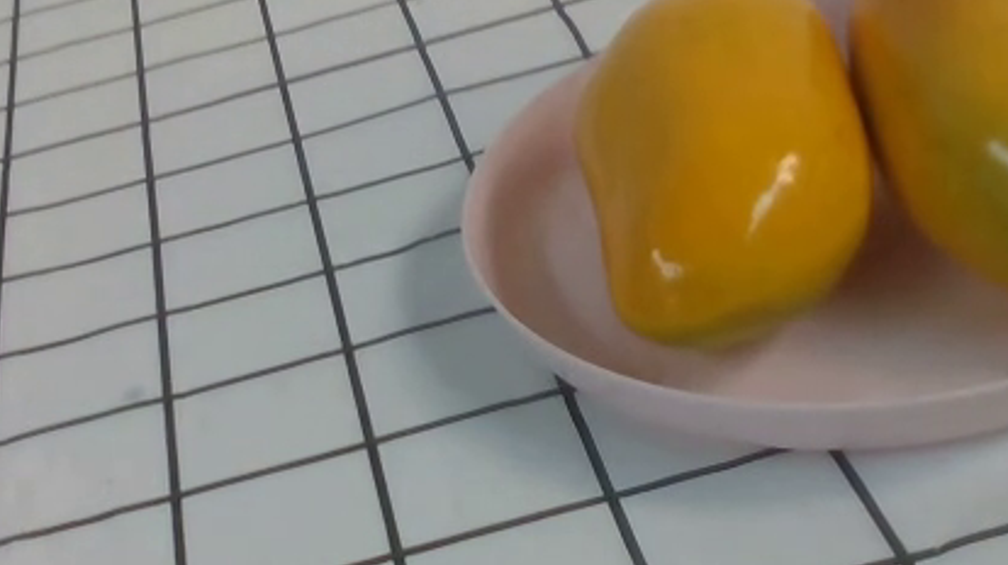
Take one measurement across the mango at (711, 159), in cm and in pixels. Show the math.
Actual size ≈ 6.2 cm
Opposite edges: (588, 188), (863, 125)
Apparent size = sqrt((863 - 588)^2 + (188 - 125)^2) = 282 px
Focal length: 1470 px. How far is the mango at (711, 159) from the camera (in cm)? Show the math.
Depth = focal length * actual size / apparent size = 1470 * 6.2 / 282 = 32.3 cm
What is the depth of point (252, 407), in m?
0.372
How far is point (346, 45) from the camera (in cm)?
51.3
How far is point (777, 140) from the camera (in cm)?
31.2
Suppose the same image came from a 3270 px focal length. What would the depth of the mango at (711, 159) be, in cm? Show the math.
Depth = focal length * actual size / apparent size = 3270 * 6.2 / 282 = 71.9 cm
